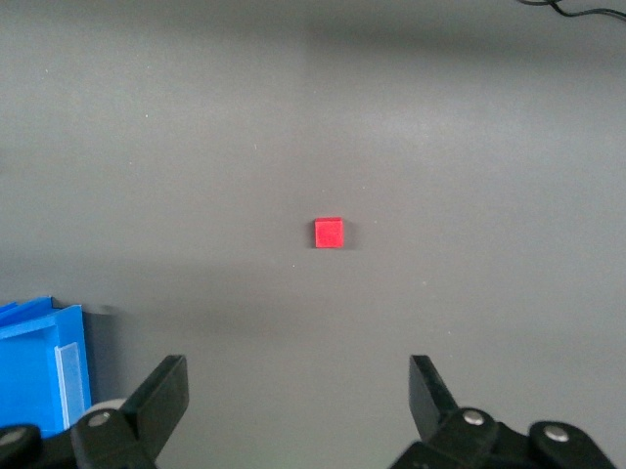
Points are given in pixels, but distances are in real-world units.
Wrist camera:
**Question:** The point at (520, 200) and the point at (118, 360): distance? Roughly is fine.
**Answer:** Estimated: 642 millimeters.

**Question:** How far off is the point at (333, 449) from the point at (283, 175)? Roughly is fine.
**Answer:** Roughly 434 millimeters in a straight line.

**Question:** Point to the red cube, then give the depth in millimeters.
**Answer:** (330, 234), 508 millimeters

